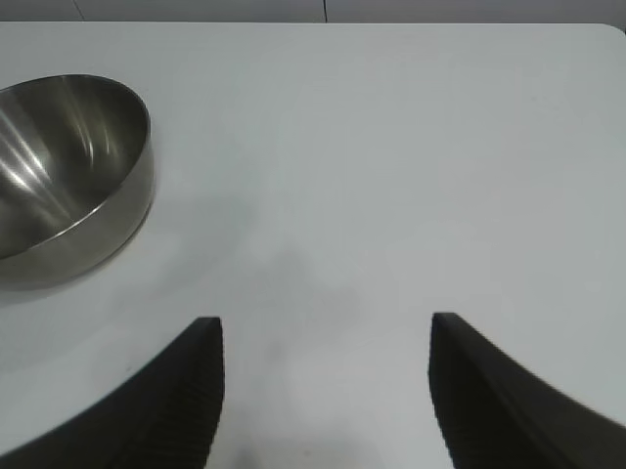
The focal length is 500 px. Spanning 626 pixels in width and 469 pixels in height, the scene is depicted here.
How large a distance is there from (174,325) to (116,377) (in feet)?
0.144

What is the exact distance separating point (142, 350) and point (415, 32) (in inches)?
17.45

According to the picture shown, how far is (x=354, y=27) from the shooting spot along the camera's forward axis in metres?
0.578

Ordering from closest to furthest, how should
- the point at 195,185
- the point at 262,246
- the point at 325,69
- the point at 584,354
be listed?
the point at 584,354 < the point at 262,246 < the point at 195,185 < the point at 325,69

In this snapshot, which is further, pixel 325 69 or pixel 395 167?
pixel 325 69

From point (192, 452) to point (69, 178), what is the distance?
0.386m

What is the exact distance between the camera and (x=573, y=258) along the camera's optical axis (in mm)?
343

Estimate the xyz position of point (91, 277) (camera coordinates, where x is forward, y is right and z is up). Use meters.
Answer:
(0.354, -0.158, -0.038)

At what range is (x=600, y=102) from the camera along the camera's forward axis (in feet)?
1.505

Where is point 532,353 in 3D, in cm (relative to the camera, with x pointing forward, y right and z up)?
(29.8, 12.7, -7.6)

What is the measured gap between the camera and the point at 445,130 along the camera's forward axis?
1.454ft

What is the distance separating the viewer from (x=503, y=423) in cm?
7.9

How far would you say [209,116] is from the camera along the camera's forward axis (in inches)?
18.75

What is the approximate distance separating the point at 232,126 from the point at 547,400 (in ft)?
1.372

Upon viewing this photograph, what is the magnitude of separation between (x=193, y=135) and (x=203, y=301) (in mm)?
186

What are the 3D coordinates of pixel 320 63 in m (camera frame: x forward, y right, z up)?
(0.531, 0.004, 0.170)

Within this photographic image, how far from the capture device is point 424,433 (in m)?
0.270

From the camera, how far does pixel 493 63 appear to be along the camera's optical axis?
0.513 m

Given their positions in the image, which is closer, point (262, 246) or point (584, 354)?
point (584, 354)

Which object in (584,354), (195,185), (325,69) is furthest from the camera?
(325,69)

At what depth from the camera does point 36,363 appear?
1.020 feet

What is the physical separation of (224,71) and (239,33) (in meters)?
0.082

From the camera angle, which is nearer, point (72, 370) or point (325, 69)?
point (72, 370)
